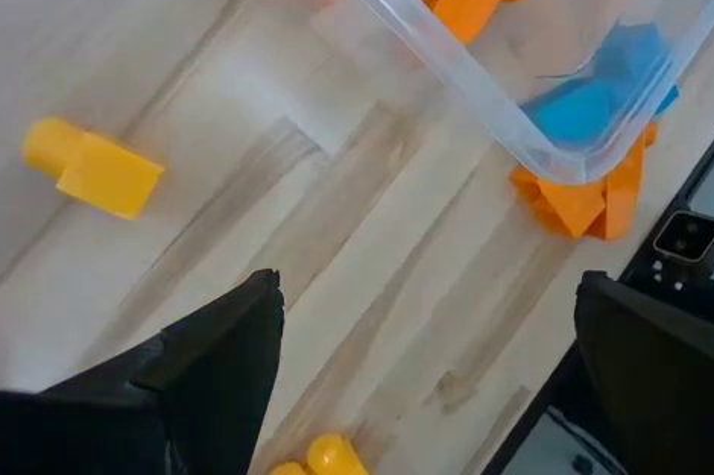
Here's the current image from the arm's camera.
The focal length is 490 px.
Is the breadth of the small yellow block located at x=107, y=176 smaller than 1.6 cm?

No

